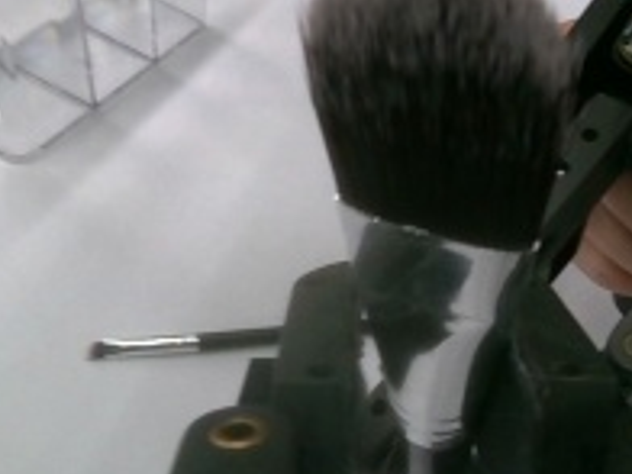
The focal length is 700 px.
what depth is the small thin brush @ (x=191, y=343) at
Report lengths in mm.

around 235 mm

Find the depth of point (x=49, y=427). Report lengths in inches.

around 8.4 in

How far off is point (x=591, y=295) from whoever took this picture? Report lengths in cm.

around 27.4 cm

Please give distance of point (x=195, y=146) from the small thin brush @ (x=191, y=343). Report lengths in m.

around 0.098 m

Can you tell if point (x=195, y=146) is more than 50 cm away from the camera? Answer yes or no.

no

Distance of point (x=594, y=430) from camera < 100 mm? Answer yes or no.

yes

